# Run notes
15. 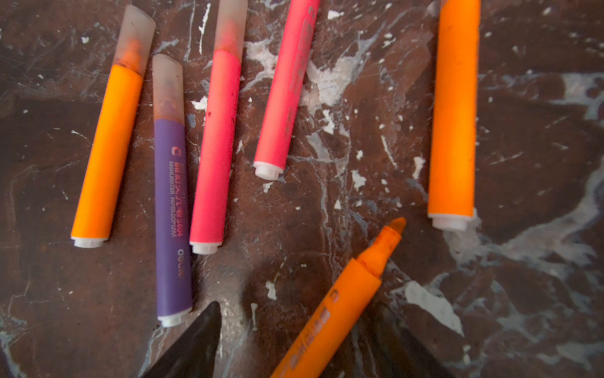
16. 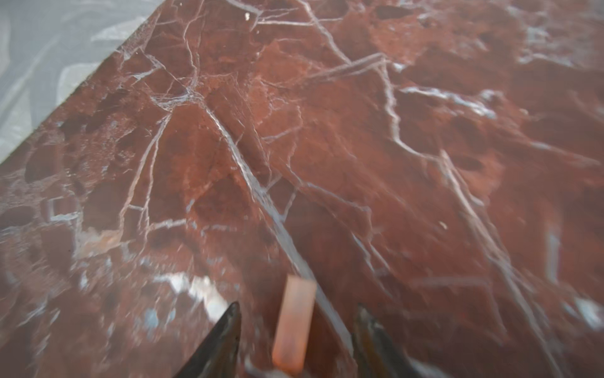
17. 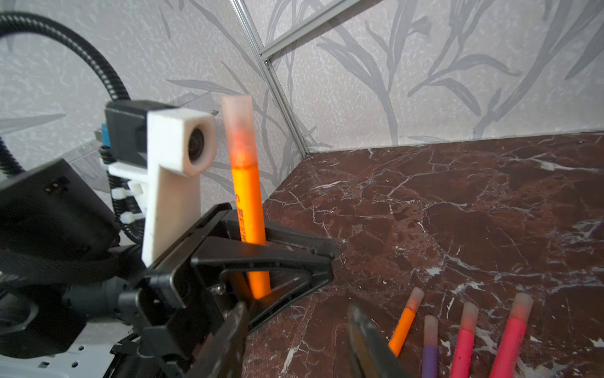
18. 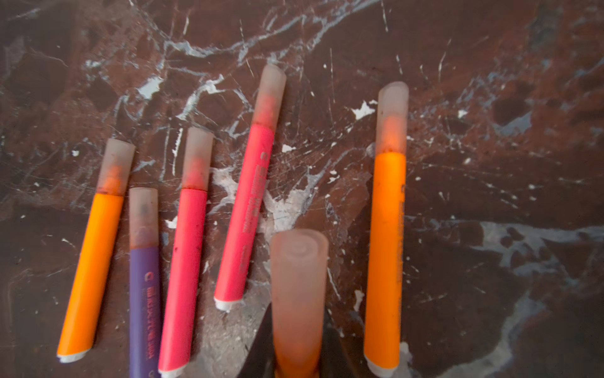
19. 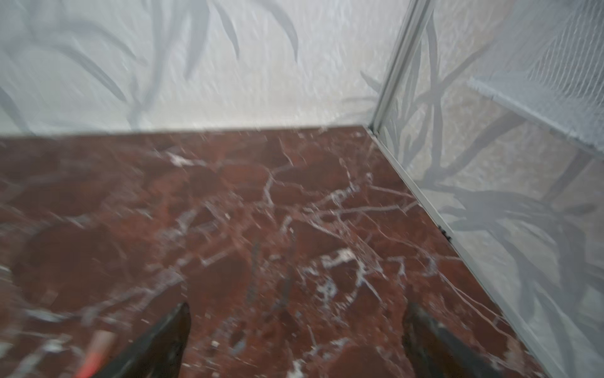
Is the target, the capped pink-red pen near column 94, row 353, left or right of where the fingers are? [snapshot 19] Left
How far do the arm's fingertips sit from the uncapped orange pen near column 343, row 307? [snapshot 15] Roughly 2 cm
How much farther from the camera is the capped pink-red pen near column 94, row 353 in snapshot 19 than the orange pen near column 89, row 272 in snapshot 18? 7 cm
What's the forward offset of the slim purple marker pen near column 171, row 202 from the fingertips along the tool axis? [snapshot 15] Roughly 3 cm
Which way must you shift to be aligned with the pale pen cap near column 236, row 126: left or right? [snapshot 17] Left
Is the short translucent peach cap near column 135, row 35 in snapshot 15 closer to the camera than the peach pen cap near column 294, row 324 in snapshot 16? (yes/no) No
